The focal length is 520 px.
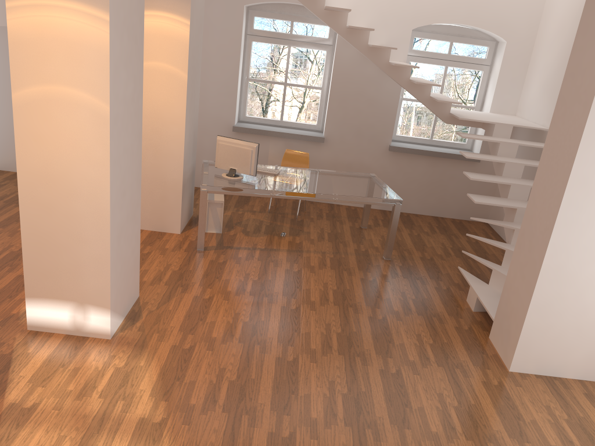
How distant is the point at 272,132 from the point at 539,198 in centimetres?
424

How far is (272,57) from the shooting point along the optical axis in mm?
9152

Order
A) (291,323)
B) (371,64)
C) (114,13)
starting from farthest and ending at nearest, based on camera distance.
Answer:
(371,64) > (291,323) > (114,13)

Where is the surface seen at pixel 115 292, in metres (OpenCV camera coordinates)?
(-1.38, 0.53, 3.89)

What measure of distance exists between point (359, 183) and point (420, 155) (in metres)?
1.77

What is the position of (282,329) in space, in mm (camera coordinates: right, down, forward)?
(-130, 898, 4340)

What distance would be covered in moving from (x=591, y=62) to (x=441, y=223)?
13.8 feet

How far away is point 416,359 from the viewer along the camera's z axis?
4.17m

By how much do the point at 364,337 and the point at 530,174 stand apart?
12.1 feet

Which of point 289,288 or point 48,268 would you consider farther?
point 289,288

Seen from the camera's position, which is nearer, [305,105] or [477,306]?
[477,306]

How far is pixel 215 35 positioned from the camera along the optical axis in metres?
7.07

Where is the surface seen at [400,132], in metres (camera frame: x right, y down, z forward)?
(1.91, -1.69, 9.55)

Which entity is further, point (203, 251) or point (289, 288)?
point (203, 251)

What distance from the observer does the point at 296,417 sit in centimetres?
336

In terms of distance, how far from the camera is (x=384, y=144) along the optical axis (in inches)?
296

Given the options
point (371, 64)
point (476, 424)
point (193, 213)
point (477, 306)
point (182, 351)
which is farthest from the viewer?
point (371, 64)

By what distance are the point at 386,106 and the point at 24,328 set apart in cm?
539

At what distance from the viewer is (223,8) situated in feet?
22.8

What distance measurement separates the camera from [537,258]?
3918mm

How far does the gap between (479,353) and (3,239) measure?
476 cm

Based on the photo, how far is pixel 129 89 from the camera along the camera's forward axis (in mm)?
3652

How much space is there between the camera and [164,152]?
18.7 ft
